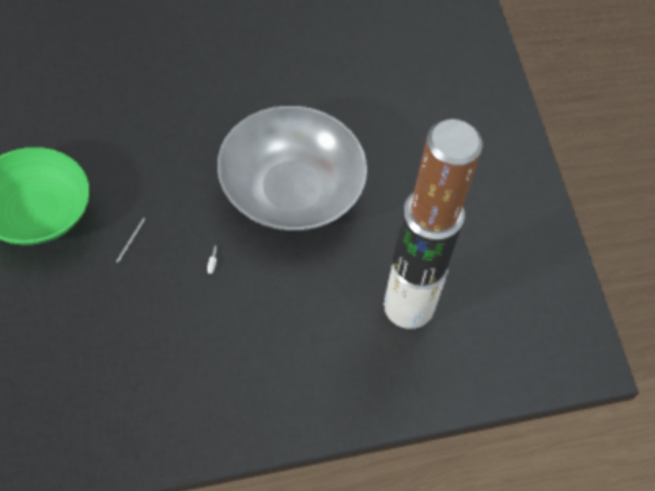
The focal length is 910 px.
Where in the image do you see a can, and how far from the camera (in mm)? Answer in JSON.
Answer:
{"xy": [423, 249], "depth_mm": 993}

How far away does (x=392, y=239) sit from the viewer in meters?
1.242

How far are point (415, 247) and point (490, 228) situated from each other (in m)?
0.292

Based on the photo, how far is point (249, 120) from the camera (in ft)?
4.150

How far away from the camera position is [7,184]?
1243mm

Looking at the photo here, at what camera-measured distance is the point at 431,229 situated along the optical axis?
963mm

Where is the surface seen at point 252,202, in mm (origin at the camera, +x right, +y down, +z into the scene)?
(-98, -58, 1248)

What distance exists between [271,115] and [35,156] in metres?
0.306

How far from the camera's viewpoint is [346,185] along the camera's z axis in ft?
4.128

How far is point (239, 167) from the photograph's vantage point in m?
1.264

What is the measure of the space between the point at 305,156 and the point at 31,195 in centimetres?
35.7

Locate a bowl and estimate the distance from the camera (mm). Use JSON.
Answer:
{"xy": [28, 195], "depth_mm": 1245}

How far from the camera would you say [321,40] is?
55.29 inches

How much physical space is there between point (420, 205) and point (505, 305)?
32.1cm

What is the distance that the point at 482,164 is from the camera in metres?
1.310

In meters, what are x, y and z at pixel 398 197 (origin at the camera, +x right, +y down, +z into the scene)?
(0.100, -0.068, 1.276)
